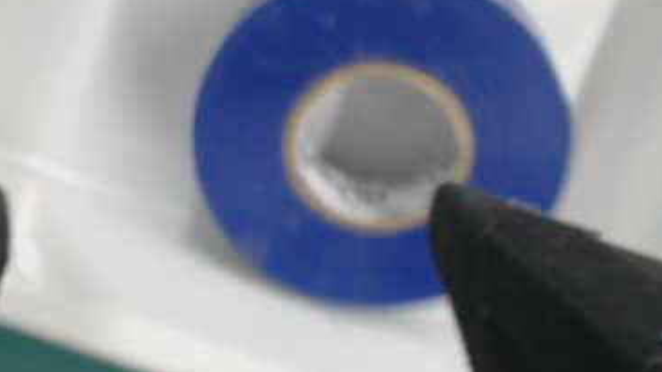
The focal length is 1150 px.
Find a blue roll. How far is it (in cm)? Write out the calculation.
Location: (386, 76)
Endpoints: (231, 238), (522, 10)
Apparent span = sqrt((522 - 231)^2 + (238 - 10)^2) = 370 px
Real span: about 7.4 cm
Distance = focal length * real span / apparent span = 1150 * 7.4 / 370 = 23.0 cm
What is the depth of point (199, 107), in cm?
23.0
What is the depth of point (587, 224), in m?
0.26
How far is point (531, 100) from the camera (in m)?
0.22
